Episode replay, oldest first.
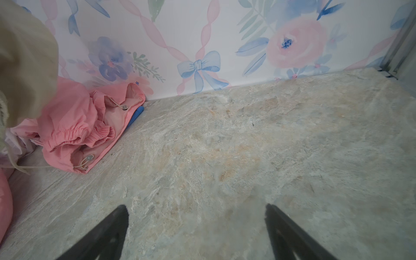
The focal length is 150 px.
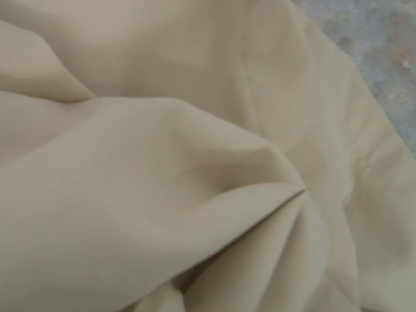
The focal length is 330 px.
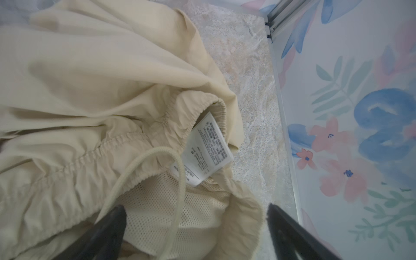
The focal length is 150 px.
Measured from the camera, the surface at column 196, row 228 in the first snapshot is 24 cm away.
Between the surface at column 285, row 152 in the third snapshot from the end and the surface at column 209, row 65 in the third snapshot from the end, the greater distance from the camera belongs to the surface at column 209, row 65 in the third snapshot from the end.
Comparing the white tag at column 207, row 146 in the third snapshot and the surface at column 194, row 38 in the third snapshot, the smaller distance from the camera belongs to the white tag at column 207, row 146 in the third snapshot.
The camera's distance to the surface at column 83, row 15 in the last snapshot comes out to 14 cm.
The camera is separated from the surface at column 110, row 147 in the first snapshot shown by 40 cm.
